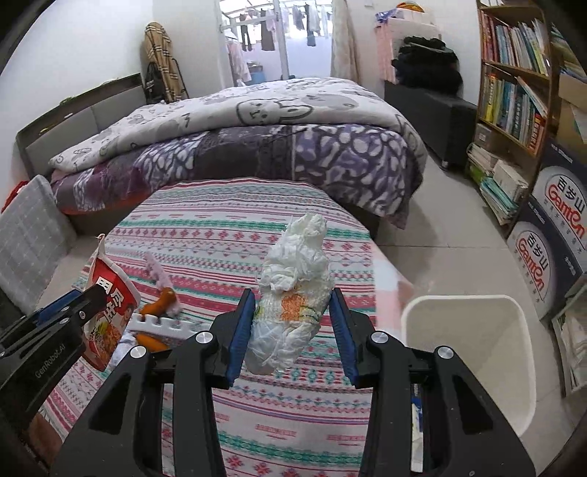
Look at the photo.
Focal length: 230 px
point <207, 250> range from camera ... 0.352 metres
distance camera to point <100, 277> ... 0.132 metres
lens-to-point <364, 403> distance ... 0.174 metres
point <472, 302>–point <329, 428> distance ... 0.248 metres
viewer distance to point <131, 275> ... 0.327 metres
